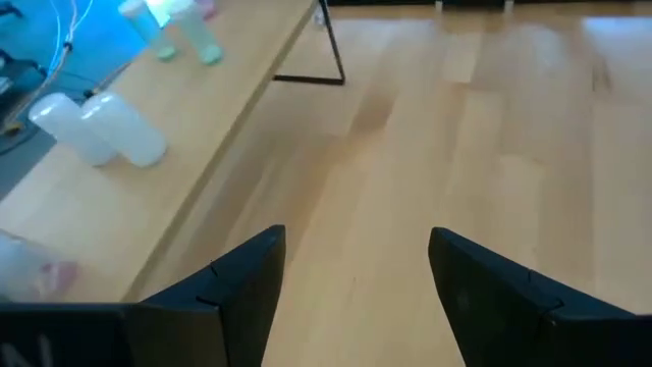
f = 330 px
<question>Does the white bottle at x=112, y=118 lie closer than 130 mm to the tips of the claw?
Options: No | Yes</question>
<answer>No</answer>
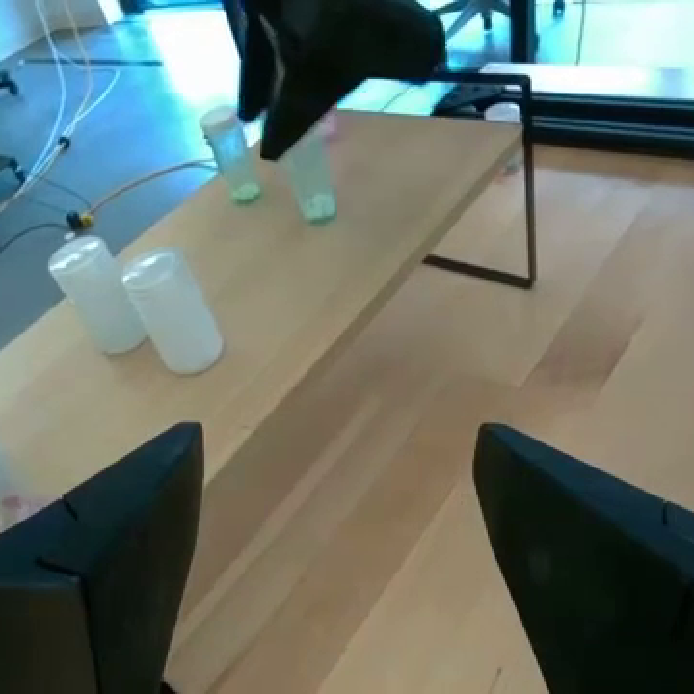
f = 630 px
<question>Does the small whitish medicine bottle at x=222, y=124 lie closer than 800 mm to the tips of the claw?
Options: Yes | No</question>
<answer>Yes</answer>
